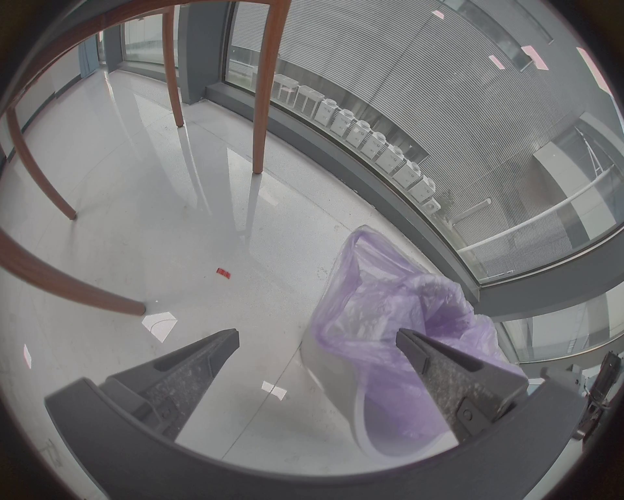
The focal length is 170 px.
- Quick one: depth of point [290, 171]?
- About 0.456 m
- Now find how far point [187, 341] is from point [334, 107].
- About 0.715 m
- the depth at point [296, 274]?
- About 0.367 m
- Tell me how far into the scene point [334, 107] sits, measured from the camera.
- About 0.432 m
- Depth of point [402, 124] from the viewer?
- About 0.384 m
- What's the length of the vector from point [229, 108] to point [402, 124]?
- About 0.584 m
